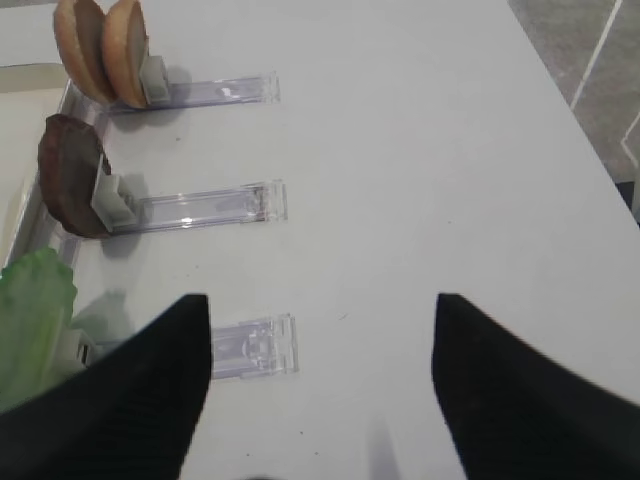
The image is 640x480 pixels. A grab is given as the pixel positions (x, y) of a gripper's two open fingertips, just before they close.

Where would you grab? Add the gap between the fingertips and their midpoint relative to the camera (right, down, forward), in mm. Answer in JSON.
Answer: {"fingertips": [[30, 183], [112, 131]], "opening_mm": 67, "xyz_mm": [-181, -49, 356]}

